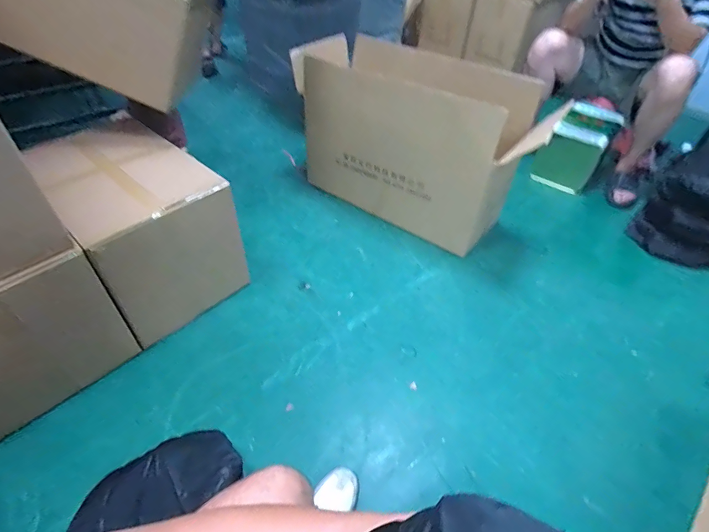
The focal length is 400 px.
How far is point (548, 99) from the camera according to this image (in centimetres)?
186.3

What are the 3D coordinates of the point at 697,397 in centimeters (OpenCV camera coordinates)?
(91.5, 35.4, 109.7)

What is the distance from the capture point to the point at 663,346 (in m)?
1.225

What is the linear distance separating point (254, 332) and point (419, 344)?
0.509 m

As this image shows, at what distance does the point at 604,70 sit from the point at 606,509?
5.523 ft

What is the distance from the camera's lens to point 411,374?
1.129 m

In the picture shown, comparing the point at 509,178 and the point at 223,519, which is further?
the point at 509,178

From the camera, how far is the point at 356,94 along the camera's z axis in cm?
145.1

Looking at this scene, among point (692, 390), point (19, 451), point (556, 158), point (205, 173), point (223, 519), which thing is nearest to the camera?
point (223, 519)

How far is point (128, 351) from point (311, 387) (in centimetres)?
53.0

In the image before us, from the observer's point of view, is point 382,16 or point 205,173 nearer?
point 205,173

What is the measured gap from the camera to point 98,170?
43.67 inches

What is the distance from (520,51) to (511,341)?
171.5cm

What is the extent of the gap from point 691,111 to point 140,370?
2.334m

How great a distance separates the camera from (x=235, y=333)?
1.222 metres

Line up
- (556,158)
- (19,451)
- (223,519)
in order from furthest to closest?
1. (556,158)
2. (19,451)
3. (223,519)

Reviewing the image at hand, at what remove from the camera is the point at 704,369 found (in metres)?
1.163

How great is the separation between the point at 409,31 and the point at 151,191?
6.573 ft

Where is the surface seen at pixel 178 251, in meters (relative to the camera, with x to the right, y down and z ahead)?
(-0.491, -0.038, 1.096)

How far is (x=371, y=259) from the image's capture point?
1480mm

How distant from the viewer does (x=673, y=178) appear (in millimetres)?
1591

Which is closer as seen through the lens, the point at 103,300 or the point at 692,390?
the point at 103,300

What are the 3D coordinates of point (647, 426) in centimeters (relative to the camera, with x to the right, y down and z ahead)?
(75.2, 41.3, 104.5)
